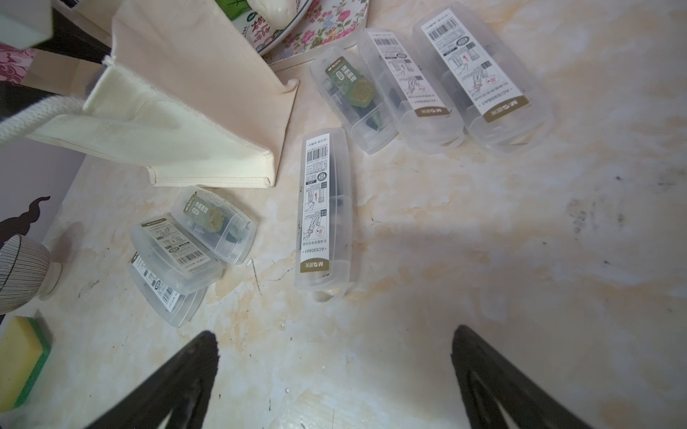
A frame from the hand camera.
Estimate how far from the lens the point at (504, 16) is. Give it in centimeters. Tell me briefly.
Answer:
About 19.6 centimetres.
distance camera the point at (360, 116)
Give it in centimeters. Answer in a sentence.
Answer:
It's 20.5 centimetres away.
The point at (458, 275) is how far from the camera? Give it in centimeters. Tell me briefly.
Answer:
Somewhere near 15.1 centimetres.
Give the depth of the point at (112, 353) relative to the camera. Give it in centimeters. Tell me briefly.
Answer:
Somewhere near 27.3 centimetres.
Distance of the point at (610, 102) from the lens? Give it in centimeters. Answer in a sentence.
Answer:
The camera is 14.6 centimetres from the point at (610, 102).
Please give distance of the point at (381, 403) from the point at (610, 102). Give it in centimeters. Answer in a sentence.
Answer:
The distance is about 22.0 centimetres.
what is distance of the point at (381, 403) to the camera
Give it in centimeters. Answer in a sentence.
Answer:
I'd estimate 14.6 centimetres.
